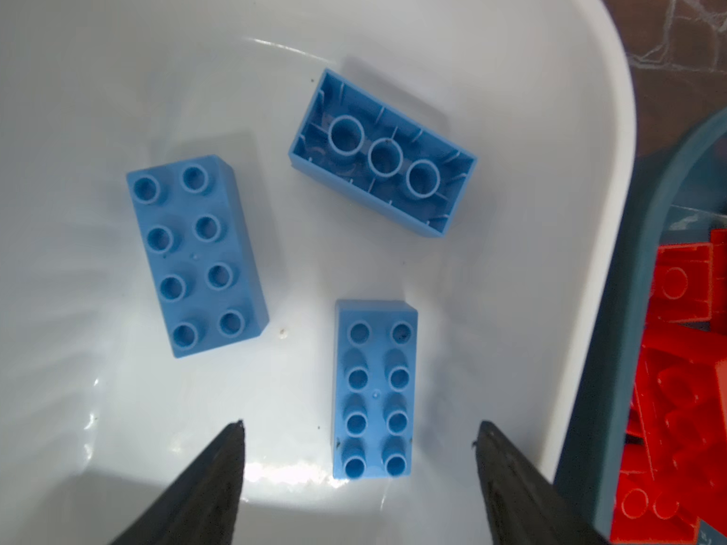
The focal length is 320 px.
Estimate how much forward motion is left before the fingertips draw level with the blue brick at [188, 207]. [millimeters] 48
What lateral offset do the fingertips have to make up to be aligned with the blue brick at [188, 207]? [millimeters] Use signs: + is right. -60
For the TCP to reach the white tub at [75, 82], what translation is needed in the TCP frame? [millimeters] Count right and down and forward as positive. [-84, -90, +47]
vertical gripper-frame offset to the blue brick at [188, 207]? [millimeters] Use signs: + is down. -53
